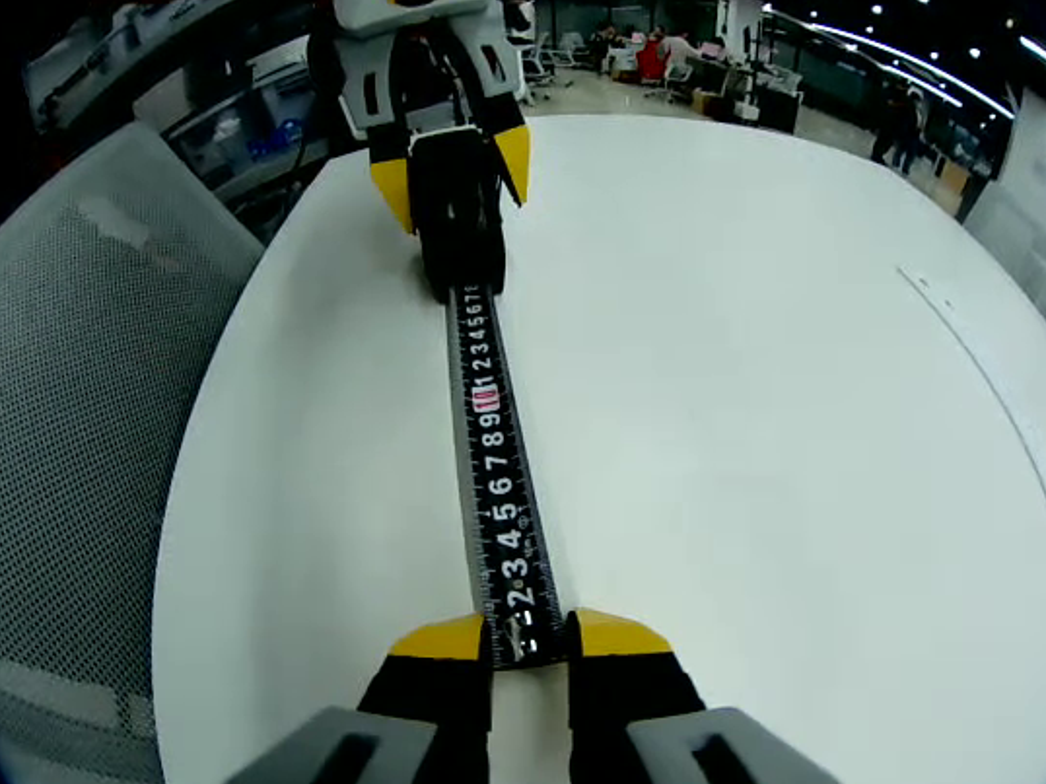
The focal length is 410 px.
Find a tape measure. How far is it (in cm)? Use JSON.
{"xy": [508, 553], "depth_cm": 13.0}
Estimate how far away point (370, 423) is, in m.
0.177
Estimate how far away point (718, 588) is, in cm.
12.9
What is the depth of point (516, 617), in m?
0.117
